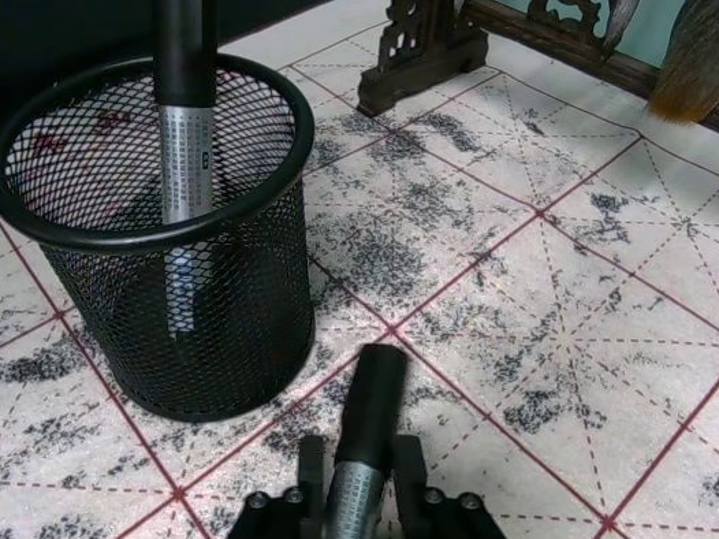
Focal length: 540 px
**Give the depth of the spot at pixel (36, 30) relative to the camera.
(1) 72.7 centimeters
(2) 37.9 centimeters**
2

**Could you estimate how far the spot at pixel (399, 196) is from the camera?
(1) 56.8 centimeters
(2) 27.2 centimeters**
2

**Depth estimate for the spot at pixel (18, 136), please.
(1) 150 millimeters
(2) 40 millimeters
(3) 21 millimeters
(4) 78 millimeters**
1

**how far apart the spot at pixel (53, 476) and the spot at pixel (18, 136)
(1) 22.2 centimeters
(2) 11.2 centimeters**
2

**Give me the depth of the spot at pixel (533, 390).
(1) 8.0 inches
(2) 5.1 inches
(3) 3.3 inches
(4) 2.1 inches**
1

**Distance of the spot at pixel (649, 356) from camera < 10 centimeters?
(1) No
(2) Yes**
1

